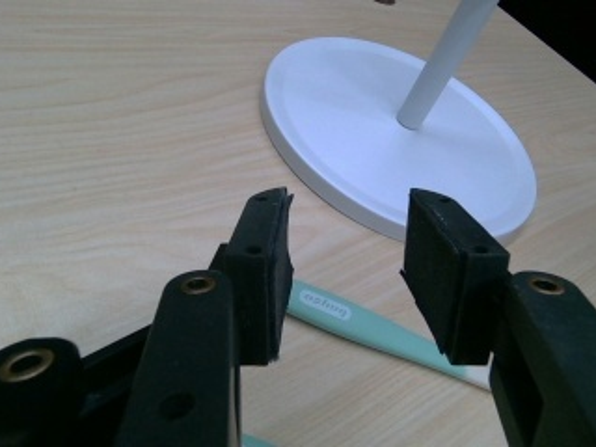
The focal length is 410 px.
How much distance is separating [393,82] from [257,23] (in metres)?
0.123

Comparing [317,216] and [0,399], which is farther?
[317,216]

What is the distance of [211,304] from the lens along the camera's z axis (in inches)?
2.76

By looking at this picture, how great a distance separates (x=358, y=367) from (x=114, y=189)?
14.0cm

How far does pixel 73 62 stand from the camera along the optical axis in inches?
9.56

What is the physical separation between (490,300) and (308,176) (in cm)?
16.1

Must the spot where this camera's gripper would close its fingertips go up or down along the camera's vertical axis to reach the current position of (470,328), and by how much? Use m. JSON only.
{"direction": "down", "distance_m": 0.019}

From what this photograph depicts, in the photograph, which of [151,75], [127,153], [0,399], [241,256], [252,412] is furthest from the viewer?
[151,75]

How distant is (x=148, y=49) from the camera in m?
0.270

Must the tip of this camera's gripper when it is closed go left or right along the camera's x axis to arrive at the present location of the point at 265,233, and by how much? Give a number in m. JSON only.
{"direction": "left", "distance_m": 0.023}

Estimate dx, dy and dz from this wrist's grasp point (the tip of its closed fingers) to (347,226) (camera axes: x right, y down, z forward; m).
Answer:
(0.011, 0.000, 0.112)

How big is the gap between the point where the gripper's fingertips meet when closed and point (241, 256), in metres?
0.042

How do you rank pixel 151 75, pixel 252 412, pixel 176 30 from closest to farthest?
pixel 252 412 → pixel 151 75 → pixel 176 30

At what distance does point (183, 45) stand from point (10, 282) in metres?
0.195

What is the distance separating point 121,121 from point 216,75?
7.8 centimetres

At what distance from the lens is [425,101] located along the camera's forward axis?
0.874ft

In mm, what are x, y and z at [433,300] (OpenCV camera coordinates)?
(31, 18, 90)

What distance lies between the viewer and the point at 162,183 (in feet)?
0.678

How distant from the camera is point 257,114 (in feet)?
0.858

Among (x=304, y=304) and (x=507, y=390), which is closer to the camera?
(x=507, y=390)

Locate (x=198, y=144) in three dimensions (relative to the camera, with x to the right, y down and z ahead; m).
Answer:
(-0.056, -0.044, 0.230)

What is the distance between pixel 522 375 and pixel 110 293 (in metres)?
0.150

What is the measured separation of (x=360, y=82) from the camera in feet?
0.988

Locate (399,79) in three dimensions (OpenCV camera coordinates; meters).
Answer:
(0.083, -0.117, 0.324)

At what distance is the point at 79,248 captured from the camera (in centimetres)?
17.4

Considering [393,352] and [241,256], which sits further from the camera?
[393,352]

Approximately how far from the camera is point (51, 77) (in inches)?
9.09
